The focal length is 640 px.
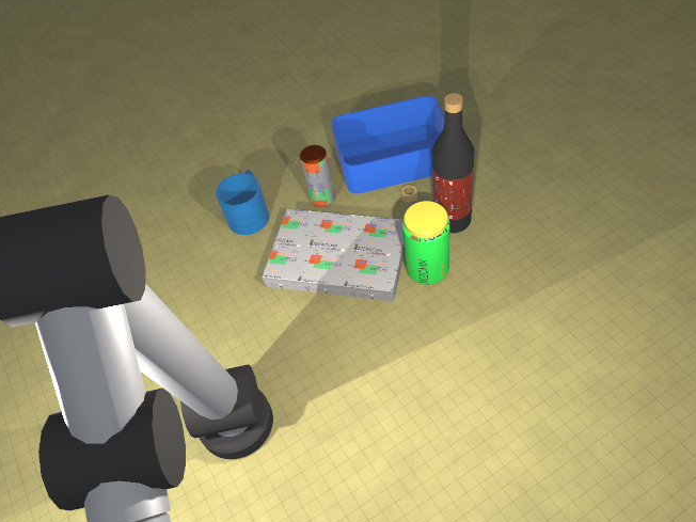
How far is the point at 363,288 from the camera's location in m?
1.18

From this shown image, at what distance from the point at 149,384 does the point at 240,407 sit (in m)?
0.27

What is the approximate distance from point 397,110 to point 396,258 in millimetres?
395

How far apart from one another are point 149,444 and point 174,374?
190 mm

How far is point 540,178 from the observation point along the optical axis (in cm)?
133.4

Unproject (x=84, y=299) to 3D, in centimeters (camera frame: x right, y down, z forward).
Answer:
(-21.3, 3.1, 52.9)

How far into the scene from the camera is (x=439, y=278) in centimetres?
119.2

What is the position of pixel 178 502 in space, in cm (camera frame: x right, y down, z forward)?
(-26.6, 38.0, 101.4)

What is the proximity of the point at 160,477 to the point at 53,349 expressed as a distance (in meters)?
0.15

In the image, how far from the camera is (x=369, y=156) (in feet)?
4.70

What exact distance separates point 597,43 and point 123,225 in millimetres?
1401

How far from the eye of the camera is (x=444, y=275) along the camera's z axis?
1.20 m

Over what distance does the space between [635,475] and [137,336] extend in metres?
0.75

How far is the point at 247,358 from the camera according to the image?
1158 millimetres

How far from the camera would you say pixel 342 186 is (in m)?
1.39

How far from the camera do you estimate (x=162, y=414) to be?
0.61m

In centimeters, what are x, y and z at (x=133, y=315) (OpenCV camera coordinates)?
(-20.4, 5.2, 62.1)

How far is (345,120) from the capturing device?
1417mm
